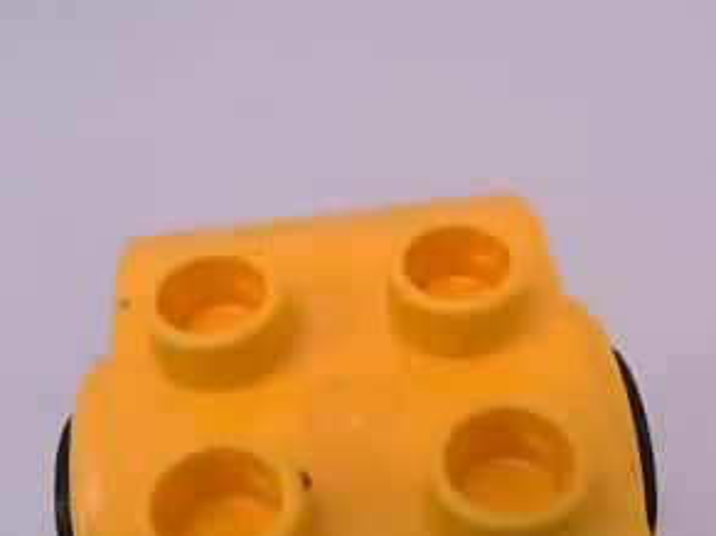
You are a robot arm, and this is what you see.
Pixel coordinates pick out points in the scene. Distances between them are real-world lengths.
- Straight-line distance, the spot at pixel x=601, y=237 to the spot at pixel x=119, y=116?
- 12.6 cm.
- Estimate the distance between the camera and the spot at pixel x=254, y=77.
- 26.3 cm.
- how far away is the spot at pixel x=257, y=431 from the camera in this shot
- 7.1 cm.
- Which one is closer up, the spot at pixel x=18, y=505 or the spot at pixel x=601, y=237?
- The spot at pixel x=18, y=505.
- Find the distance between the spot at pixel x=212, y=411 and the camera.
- 7.3 cm.
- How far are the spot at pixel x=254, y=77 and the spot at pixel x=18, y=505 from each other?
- 12.7 cm.
